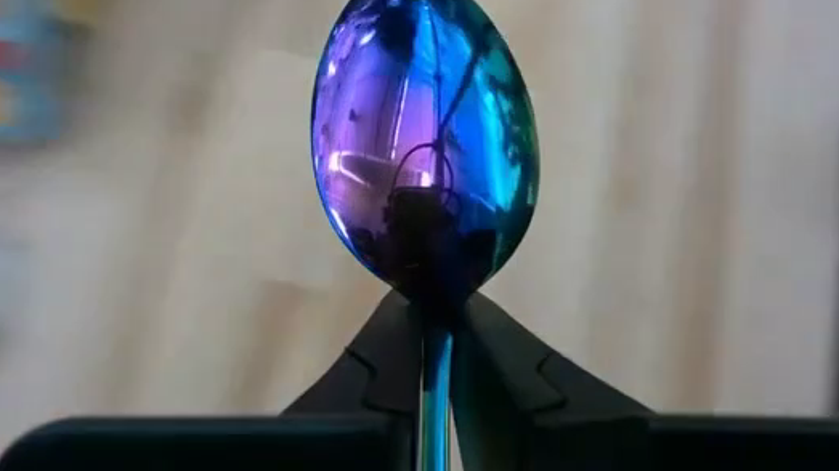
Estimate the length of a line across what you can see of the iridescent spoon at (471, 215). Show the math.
Real span ≈ 3.6 cm
Edges: (355, 254), (536, 194)
Apparent span = √((536 − 355)² + (254 − 194)²) = 191 px
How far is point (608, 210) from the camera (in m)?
0.289
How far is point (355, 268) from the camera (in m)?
0.283
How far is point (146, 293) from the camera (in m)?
0.280
